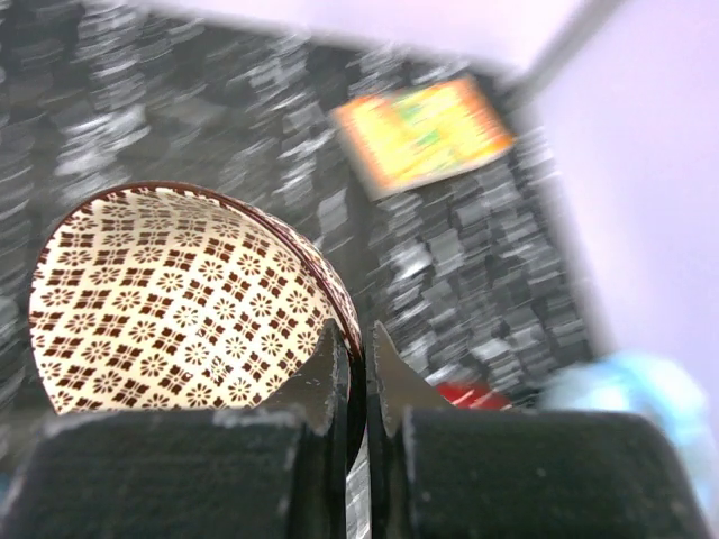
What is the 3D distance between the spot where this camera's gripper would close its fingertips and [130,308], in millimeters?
84

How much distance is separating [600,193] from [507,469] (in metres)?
0.692

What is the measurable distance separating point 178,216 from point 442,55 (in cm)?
67.8

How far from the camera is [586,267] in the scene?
2.110 ft

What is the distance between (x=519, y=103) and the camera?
0.746 metres

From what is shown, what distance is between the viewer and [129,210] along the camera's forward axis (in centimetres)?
13.5

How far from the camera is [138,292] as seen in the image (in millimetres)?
158

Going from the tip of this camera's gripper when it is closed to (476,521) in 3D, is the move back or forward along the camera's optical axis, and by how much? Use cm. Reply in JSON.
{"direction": "back", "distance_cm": 11.8}

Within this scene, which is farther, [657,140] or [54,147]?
[657,140]

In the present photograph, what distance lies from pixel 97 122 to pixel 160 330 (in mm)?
413

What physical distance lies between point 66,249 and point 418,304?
41.2 centimetres

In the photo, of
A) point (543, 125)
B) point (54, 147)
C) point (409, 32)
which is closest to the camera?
point (54, 147)

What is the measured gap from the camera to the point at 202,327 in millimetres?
163

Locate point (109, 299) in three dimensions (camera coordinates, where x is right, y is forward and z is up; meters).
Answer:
(-0.090, 0.155, -0.009)

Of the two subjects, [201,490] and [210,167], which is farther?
[210,167]

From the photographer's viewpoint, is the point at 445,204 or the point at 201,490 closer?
the point at 201,490

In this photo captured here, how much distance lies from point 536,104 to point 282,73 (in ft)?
1.388

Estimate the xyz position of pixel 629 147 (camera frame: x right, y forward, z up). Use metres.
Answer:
(0.356, 0.584, 0.170)

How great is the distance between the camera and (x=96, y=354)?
15.5 cm

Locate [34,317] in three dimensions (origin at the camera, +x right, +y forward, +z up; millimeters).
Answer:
(-110, 145, -14)

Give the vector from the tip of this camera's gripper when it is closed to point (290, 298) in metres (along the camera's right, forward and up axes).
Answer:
(-0.023, 0.000, 0.011)

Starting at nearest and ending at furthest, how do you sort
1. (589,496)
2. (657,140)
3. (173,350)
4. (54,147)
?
1. (589,496)
2. (173,350)
3. (54,147)
4. (657,140)

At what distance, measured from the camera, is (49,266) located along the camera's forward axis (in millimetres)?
141

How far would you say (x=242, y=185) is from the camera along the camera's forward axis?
0.499 metres

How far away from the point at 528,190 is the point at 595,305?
0.195 metres

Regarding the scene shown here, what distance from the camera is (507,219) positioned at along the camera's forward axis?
625 mm

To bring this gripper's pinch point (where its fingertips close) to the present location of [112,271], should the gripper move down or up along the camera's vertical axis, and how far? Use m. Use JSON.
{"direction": "up", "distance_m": 0.020}
